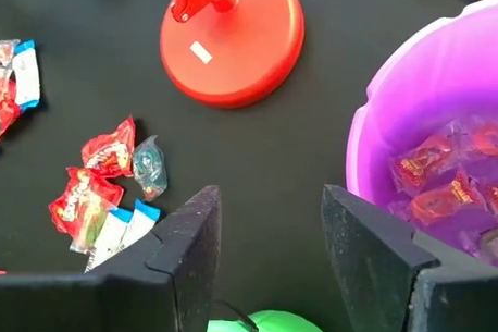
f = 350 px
Operator: Taking the red sweet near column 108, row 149 as reference, does the red candy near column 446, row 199 lie to the right or left of it in the picture?
Robot: right
Operator: Moving the red candy toward the red sweet: up or down, as seen in the picture?
Robot: up
Operator: If the gripper travels 10 cm the way it's pointing, do its fingertips stop short of the point level with the red candy? True or false?
Robot: true
